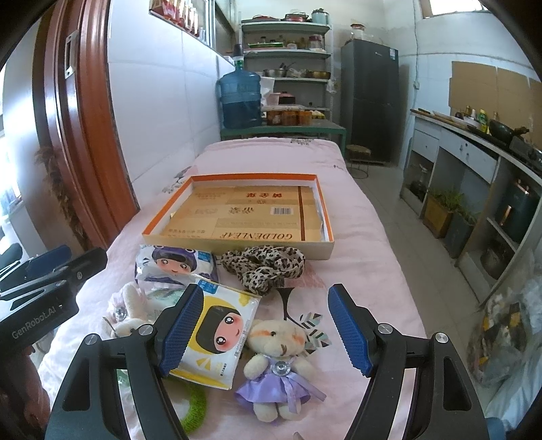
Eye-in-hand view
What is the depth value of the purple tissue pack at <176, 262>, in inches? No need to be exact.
9 inches
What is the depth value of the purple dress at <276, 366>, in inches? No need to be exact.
6 inches
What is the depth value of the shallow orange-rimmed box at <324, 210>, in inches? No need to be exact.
14 inches
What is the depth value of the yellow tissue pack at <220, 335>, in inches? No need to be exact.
7 inches
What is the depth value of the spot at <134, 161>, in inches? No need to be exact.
16 inches
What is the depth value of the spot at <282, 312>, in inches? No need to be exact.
9 inches
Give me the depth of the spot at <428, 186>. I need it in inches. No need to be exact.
43 inches
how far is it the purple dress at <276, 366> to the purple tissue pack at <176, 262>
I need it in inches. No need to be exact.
6 inches
